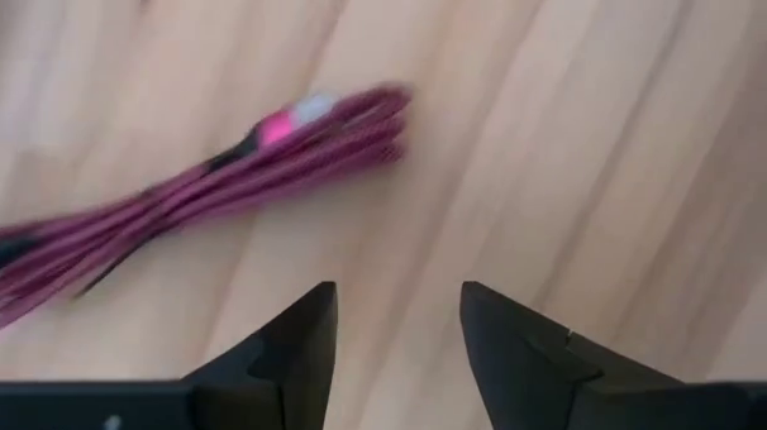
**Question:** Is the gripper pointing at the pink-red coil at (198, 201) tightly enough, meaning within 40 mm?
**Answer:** No

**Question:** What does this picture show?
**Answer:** A bundled purple-red cable with a pink and silvery end lies on a pale wooden surface, with two black gripper fingers at the bottom of the view.

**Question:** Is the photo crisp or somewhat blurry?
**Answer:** The photo is somewhat blurry, with soft edges and smeared wood grain.

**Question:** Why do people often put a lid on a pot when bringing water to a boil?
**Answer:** A lid traps heat and steam, so the water boils faster.

